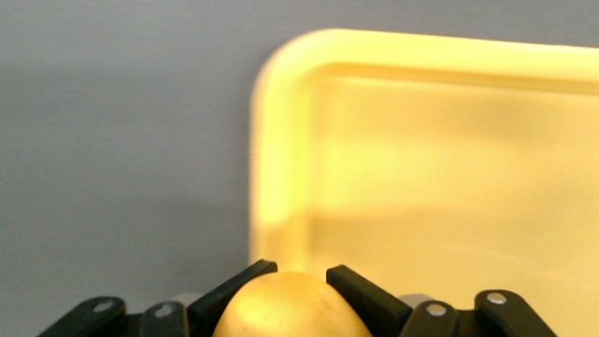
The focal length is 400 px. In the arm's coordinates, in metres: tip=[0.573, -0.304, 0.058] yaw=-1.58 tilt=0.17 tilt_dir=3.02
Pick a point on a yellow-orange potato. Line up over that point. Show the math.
Yellow-orange potato: at (286, 333)
Where the gripper would land: (312, 226)
Error right in the picture ≈ 0.002 m
Error up in the picture ≈ 0.029 m (as if seen from straight overhead; perspective puts the point's pixel below the landing spot)
Picture right, in the arm's axes = (cos(yaw), sin(yaw)) = (cos(-1.58), sin(-1.58)) = (-0.009, -1.000)
Picture up, in the arm's axes = (-sin(yaw), cos(yaw)) = (1.000, -0.009)
Move = error right * picture right + error up * picture up = 0.002 * (-0.009, -1.000) + 0.029 * (1.000, -0.009) = (0.029, -0.002) m
New position = tip + move = (0.573, -0.304) + (0.029, -0.002) = (0.602, -0.306) m
Length of the move = sqrt(0.029^2 + (-0.002)^2) = 0.029 m
Lined up before the move (within 0.02 m)? 0.029 >= 0.02, so no
